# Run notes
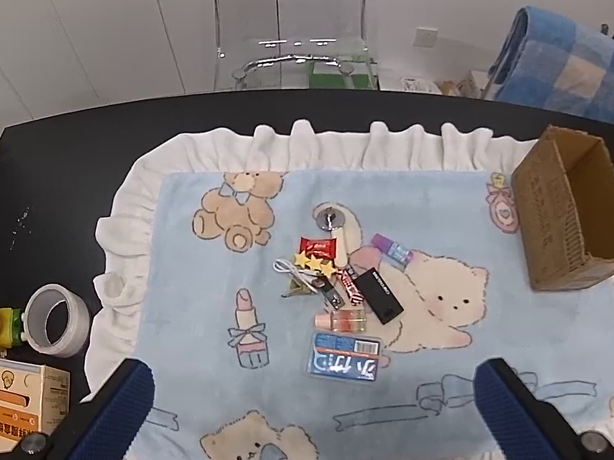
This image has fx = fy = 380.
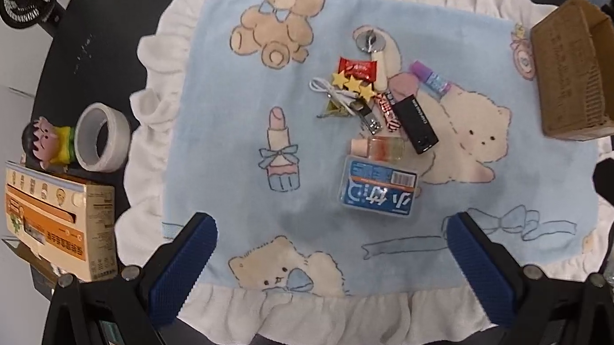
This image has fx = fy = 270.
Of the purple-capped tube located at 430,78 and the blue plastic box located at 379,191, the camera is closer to the blue plastic box.
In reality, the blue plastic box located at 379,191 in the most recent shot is 0.050 m wide.
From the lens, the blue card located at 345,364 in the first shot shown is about 0.413 m away.
